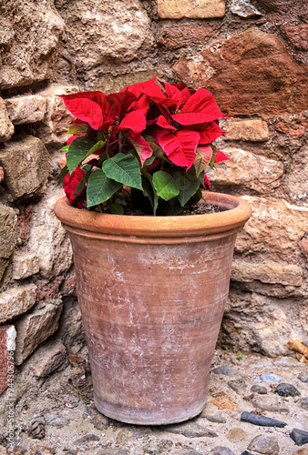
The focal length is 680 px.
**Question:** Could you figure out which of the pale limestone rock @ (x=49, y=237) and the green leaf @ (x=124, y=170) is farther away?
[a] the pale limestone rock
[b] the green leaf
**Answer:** [a]

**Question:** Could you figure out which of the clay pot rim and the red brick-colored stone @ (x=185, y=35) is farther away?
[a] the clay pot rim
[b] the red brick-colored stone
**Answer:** [b]

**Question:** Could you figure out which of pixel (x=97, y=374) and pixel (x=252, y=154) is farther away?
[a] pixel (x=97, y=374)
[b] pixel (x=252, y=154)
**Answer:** [b]

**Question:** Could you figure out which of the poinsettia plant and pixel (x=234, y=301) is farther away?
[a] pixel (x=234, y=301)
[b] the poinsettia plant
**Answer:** [a]

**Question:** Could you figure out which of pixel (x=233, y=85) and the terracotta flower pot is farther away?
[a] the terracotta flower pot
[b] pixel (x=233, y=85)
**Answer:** [b]

